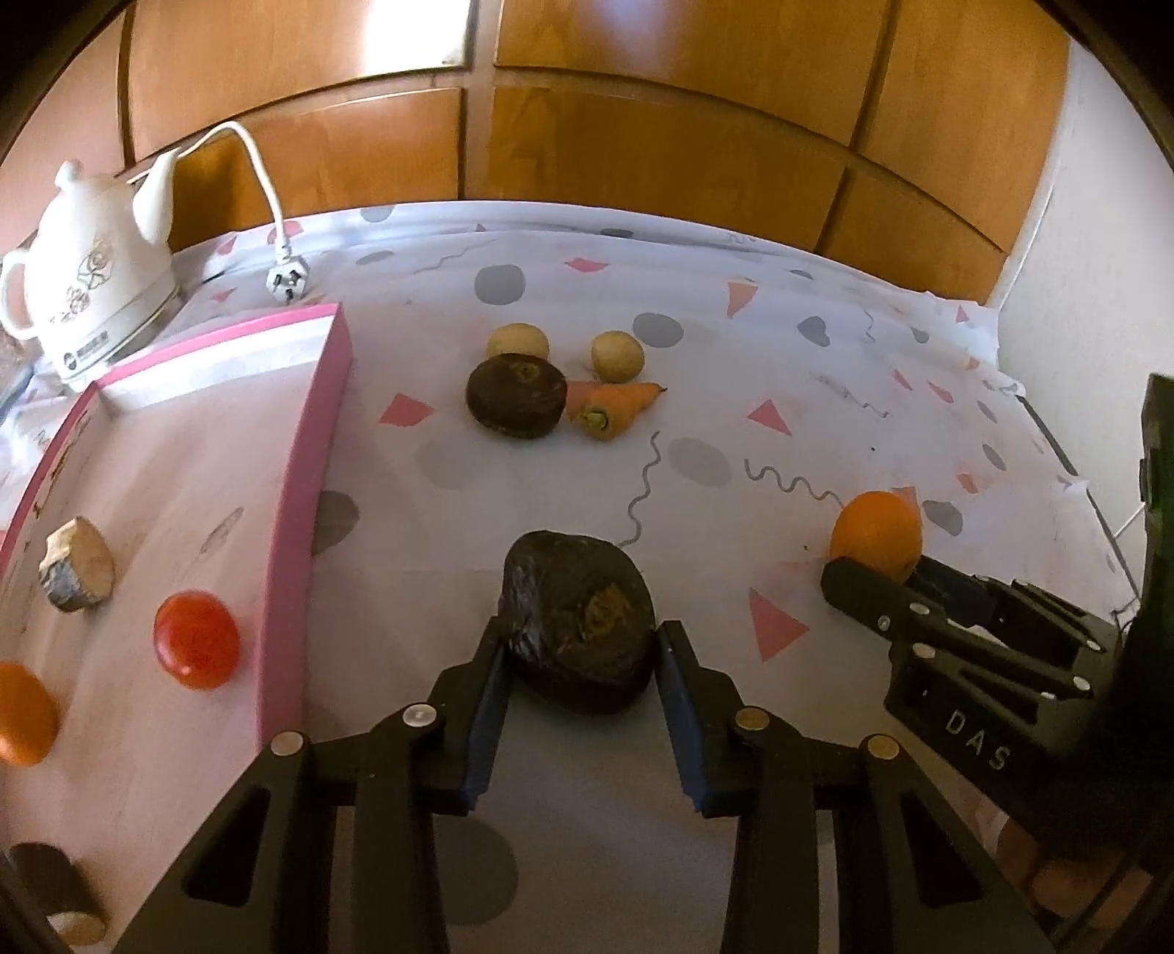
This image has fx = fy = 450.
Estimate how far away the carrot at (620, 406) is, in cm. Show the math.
Actual span ≈ 2.1 cm
Opposite edges: (599, 386), (634, 419)
Span in the image = √((634 − 599)² + (419 − 386)²) = 48 px
Depth = focal length × actual span / span in the image = 450 × 2.1 / 48 = 19.7 cm
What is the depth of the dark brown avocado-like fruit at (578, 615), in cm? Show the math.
Actual span ≈ 4.4 cm
Opposite edges: (566, 707), (590, 537)
Span in the image = √((590 − 566)² + (707 − 537)²) = 172 px
Depth = focal length × actual span / span in the image = 450 × 4.4 / 172 = 11.5 cm
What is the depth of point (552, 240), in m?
0.320
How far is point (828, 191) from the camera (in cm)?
34.2
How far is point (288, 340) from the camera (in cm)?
17.9
